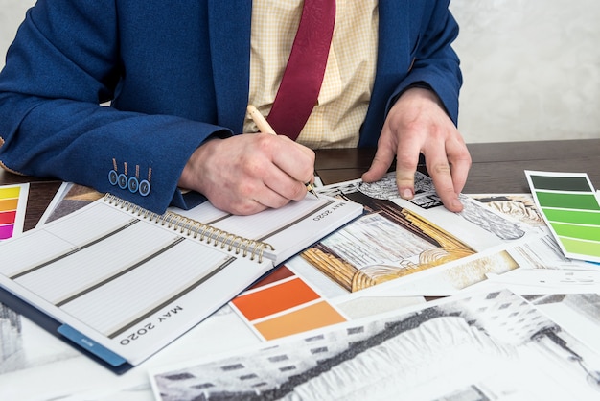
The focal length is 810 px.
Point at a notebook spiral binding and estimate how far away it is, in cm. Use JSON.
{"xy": [196, 228], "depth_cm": 81.9}
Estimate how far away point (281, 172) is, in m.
0.879
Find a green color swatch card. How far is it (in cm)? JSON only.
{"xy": [569, 211], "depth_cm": 93.6}
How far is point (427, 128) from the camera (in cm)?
102.1
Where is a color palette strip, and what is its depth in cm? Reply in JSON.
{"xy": [284, 306], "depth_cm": 73.4}
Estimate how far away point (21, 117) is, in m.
0.965
